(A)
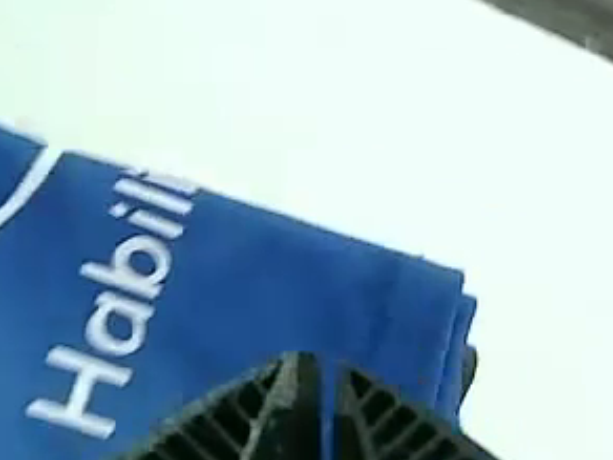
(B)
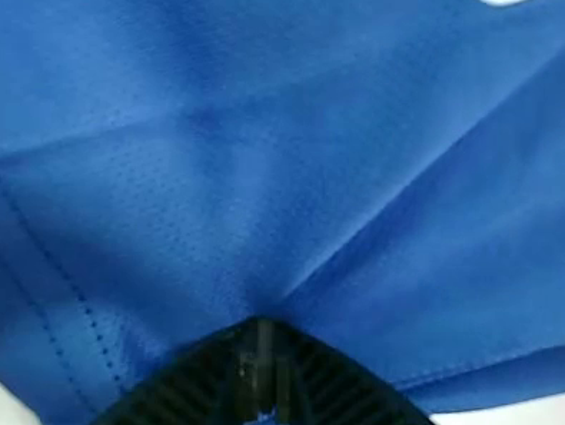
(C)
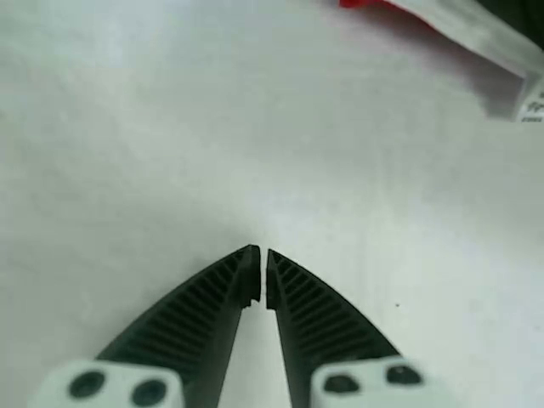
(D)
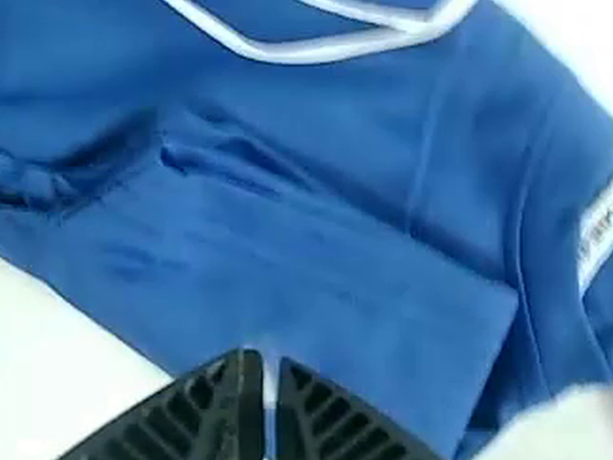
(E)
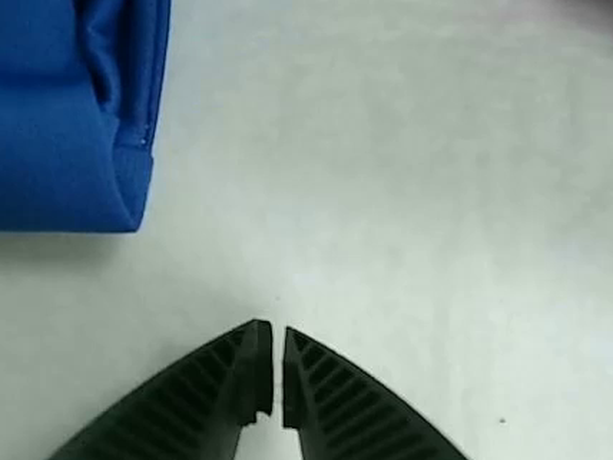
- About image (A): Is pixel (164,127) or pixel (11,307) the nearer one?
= pixel (11,307)
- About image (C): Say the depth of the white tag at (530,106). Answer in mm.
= 128
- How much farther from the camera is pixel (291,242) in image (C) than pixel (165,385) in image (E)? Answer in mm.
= 27
